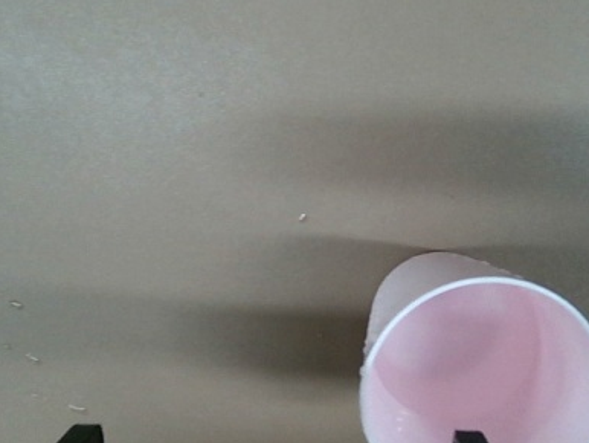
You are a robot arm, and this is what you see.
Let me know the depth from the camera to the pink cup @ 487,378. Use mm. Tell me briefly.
247mm, roughly.
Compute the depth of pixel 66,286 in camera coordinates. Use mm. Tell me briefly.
Roughly 262mm from the viewpoint.
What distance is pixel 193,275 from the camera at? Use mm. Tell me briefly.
259mm or so.
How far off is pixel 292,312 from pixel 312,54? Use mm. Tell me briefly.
That's roughly 109mm.
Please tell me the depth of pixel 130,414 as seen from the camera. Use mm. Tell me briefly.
Approximately 272mm.
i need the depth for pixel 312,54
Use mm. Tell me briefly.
Around 240mm.
